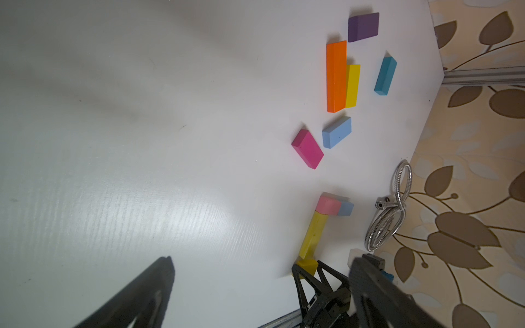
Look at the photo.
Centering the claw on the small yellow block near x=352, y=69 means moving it 5.5 inches to the right and 3.2 inches up.
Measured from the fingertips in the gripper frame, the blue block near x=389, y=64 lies 9.4 inches to the right, 3.5 inches up and 12.7 inches forward.
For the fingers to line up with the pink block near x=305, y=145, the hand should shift 2.5 inches to the right.
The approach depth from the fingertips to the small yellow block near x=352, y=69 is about 9.8 inches.
